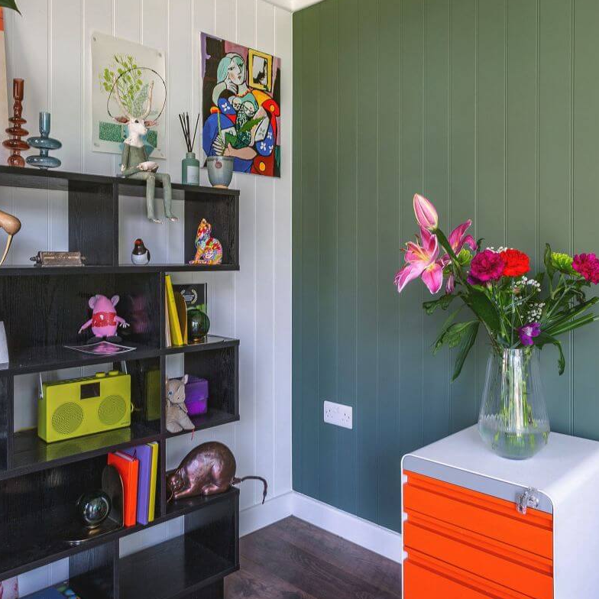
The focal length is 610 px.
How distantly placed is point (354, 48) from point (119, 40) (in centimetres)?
94

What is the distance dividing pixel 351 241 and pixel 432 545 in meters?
1.34

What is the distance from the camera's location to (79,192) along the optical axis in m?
2.02

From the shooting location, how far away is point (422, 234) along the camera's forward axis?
1747 mm

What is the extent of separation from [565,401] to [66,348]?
162cm

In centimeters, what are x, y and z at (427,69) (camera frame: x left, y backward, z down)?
(-48, -232, -86)

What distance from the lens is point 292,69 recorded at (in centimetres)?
286

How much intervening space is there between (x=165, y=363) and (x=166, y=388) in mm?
98

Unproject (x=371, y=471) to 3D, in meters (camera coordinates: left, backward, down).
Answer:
(-0.31, -2.54, 0.73)

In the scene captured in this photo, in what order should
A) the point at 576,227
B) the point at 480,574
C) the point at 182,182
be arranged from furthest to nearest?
the point at 182,182, the point at 576,227, the point at 480,574

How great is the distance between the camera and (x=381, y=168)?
2.48 m

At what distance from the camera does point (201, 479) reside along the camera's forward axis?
83.4 inches

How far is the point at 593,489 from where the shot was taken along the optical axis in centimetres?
161

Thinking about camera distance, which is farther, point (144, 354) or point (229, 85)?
point (229, 85)

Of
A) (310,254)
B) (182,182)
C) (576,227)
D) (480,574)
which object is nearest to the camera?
(480,574)

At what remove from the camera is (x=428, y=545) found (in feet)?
5.44

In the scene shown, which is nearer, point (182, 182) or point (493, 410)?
point (493, 410)

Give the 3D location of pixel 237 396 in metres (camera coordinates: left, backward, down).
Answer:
(0.23, -2.23, 0.36)

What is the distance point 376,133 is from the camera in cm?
250

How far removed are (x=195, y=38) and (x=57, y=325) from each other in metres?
1.26

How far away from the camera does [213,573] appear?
210 centimetres

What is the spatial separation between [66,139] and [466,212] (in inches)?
55.4

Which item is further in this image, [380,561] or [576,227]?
[380,561]
